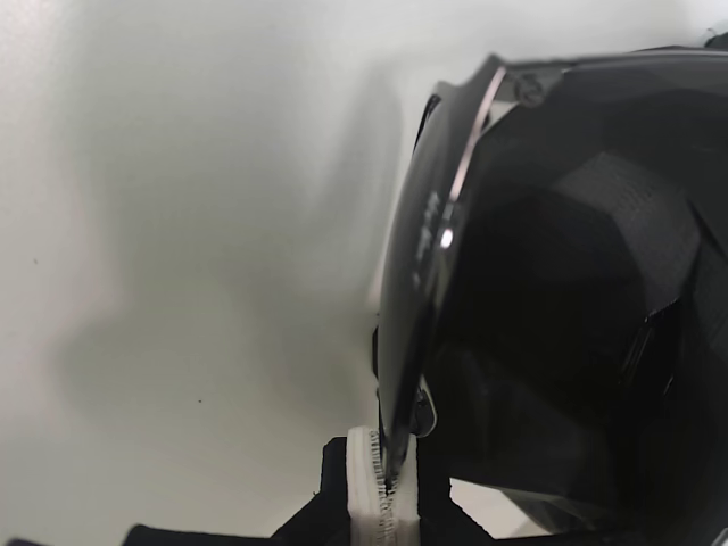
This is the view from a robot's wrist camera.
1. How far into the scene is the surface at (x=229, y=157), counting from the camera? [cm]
12.8
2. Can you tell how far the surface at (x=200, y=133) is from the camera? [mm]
123
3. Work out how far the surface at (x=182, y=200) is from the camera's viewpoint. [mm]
127
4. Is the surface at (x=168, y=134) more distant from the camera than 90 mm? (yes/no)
Yes.
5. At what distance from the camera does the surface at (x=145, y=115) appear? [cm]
11.5
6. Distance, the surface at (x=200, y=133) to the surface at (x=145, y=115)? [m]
0.013
